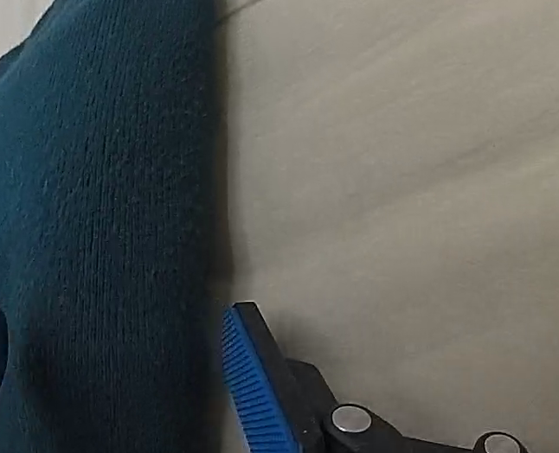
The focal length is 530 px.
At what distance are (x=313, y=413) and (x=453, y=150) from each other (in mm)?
68

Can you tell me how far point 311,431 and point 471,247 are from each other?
56mm

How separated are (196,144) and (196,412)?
2.88 inches

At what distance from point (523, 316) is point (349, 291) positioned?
4.3 cm

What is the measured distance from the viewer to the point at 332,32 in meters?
0.148

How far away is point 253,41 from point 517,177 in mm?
93

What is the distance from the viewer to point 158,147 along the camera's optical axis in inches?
5.69

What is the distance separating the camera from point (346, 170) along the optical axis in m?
0.136

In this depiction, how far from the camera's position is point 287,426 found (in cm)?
8.3

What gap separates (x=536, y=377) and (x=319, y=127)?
0.276ft

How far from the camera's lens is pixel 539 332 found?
3.95 inches

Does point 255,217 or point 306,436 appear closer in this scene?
point 306,436

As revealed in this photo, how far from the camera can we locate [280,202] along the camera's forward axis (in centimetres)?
14.3

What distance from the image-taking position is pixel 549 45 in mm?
114

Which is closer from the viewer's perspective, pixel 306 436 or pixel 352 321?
pixel 306 436

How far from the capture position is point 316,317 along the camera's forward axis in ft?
0.421

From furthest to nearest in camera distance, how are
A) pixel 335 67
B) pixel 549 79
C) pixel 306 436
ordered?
1. pixel 335 67
2. pixel 549 79
3. pixel 306 436

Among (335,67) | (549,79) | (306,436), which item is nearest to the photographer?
(306,436)

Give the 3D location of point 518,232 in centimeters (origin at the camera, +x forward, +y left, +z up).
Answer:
(10.8, -5.3, -0.2)

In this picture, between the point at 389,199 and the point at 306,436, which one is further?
the point at 389,199

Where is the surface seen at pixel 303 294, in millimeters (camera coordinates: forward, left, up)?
(132, -6, -16)

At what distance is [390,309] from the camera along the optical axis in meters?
0.120

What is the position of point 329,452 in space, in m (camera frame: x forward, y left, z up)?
(0.082, -0.010, -0.036)
